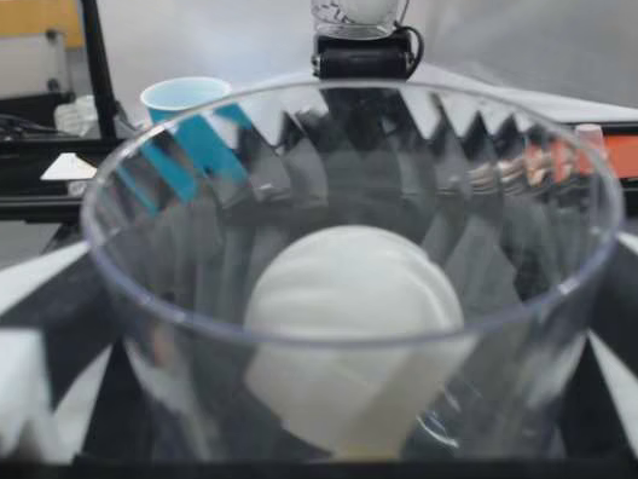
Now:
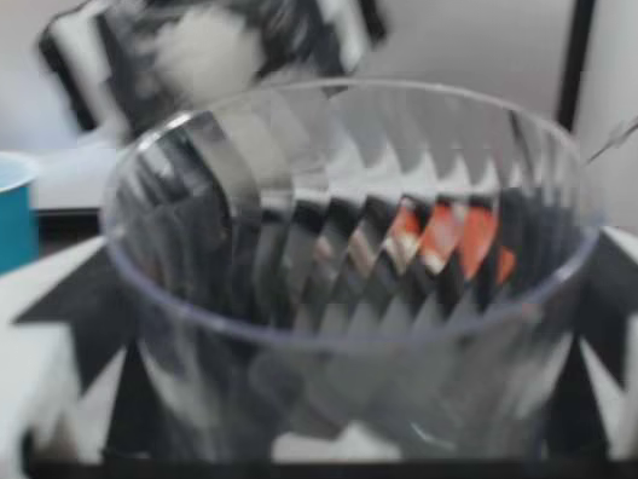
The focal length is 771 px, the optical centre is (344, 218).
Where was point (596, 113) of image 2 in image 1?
out of view
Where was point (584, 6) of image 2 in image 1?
out of view
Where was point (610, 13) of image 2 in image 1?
out of view
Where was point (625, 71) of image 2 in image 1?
out of view
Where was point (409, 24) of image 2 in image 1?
out of view
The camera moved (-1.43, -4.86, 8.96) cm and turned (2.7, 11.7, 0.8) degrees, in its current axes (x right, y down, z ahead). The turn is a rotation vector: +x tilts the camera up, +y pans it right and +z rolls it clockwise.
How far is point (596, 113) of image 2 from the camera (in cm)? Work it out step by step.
In image 1: out of view, so can't triangulate
Depth ≈ 91.6 cm
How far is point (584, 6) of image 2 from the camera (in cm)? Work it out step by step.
In image 1: out of view, so can't triangulate
Depth ≈ 89.5 cm
